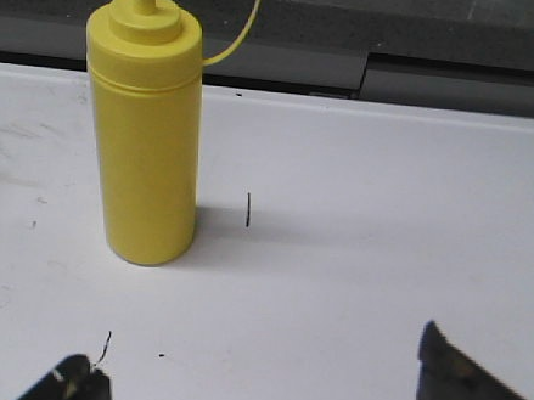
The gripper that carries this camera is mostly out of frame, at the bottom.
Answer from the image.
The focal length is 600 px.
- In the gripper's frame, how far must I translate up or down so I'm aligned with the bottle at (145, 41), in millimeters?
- 53 millimeters up
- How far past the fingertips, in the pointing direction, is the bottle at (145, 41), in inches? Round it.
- 9 inches
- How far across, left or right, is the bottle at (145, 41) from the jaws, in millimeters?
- 57 millimeters to the left
